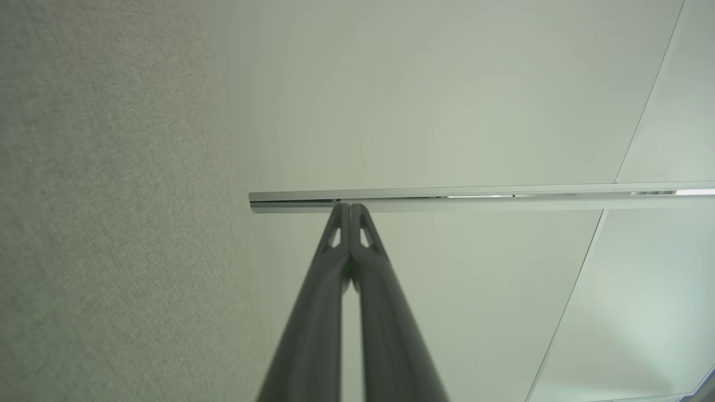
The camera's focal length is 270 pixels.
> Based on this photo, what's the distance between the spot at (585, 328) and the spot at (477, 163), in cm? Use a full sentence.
The segment joining the spot at (585, 328) and the spot at (477, 163) has a length of 78.6 centimeters.
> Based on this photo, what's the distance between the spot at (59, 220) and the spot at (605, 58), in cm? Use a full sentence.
The segment joining the spot at (59, 220) and the spot at (605, 58) has a length of 95.8 centimeters.
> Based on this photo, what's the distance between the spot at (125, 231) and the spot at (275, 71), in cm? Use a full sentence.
The segment joining the spot at (125, 231) and the spot at (275, 71) has a length of 52.8 centimeters.
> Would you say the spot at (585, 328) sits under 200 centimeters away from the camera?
yes
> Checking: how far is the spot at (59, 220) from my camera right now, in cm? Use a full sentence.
From where the picture was taken, the spot at (59, 220) is about 13.9 centimeters away.
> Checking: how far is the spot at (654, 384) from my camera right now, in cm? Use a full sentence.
From where the picture was taken, the spot at (654, 384) is about 107.8 centimeters away.
